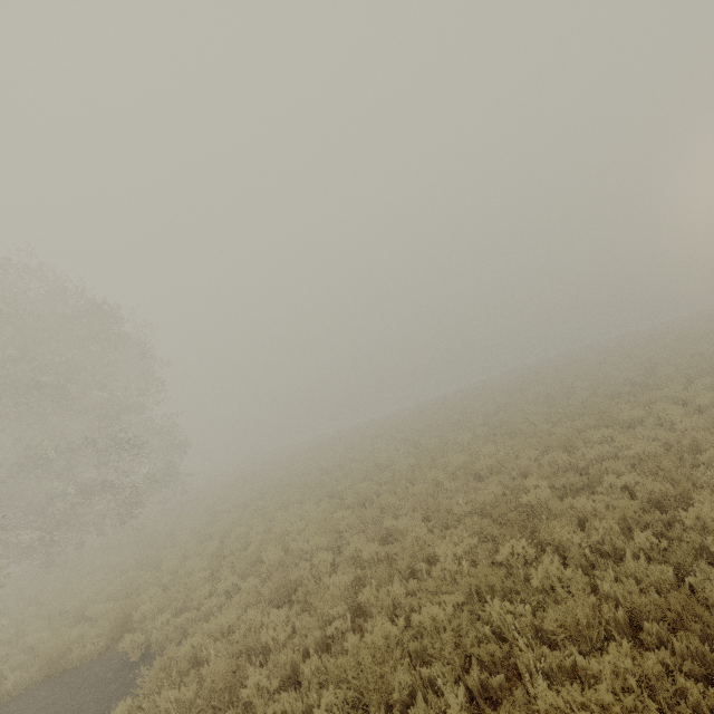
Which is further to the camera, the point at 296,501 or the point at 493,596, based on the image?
the point at 296,501

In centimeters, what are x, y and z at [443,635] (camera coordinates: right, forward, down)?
(116, 478, 373)

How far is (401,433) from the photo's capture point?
26406 mm

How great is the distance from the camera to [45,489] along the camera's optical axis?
18969 mm

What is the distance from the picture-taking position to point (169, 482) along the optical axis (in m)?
27.0

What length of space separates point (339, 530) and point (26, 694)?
7871 millimetres

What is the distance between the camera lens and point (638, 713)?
3.29m

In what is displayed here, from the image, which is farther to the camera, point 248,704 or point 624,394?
point 624,394

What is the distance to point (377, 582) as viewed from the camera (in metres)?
7.34

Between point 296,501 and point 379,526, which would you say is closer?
point 379,526

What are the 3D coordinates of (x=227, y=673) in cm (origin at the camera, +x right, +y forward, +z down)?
(-199, 546, 484)

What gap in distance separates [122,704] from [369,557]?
16.1 ft

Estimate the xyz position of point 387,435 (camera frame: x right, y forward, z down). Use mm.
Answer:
(2349, 27328, 6021)

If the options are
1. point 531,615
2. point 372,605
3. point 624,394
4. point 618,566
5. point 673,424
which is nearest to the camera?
point 531,615

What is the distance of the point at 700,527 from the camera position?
5.51 m

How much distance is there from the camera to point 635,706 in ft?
11.5

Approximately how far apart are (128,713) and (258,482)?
2023 cm

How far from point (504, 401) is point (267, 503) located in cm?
1723

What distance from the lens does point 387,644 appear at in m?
5.23

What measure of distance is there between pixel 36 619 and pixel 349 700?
13138 millimetres

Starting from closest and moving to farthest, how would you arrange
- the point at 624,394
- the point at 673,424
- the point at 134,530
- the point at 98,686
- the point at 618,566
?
the point at 618,566
the point at 98,686
the point at 673,424
the point at 624,394
the point at 134,530

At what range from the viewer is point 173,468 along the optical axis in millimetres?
27094

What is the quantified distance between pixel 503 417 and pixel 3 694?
65.1 feet
